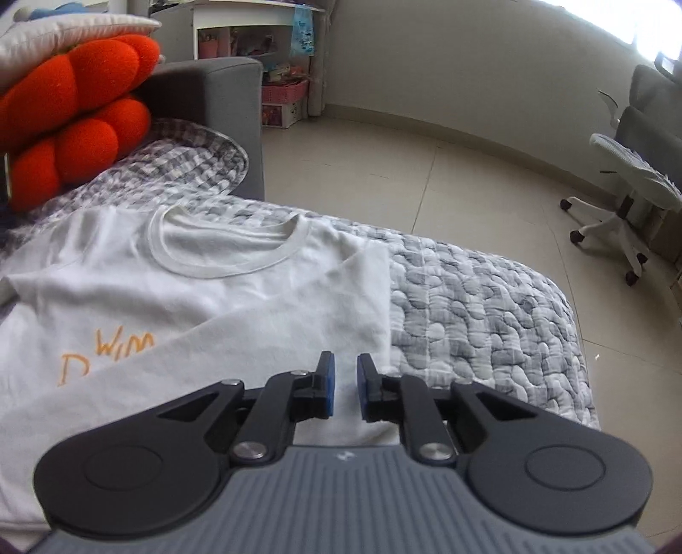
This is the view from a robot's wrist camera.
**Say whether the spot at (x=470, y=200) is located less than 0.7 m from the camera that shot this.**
nope

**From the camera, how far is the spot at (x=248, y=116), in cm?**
approx. 59.0 cm

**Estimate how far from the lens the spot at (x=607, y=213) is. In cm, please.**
approx. 111.7 cm

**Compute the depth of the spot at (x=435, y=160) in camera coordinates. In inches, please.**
approx. 59.3 in

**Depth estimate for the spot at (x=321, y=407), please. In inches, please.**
approx. 3.6 in

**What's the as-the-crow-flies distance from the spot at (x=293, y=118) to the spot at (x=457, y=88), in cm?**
approx. 100.2 cm

